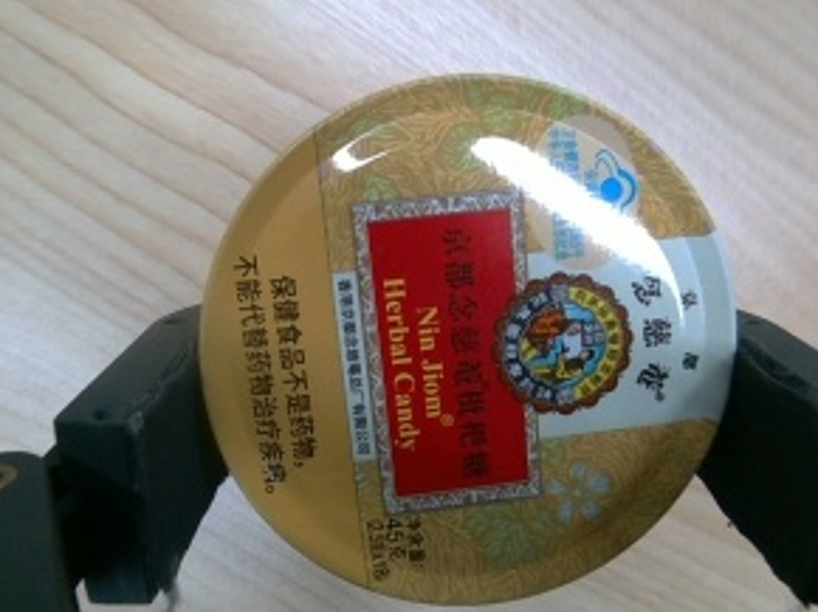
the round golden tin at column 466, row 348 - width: 5.9cm
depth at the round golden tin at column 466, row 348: 6.7cm
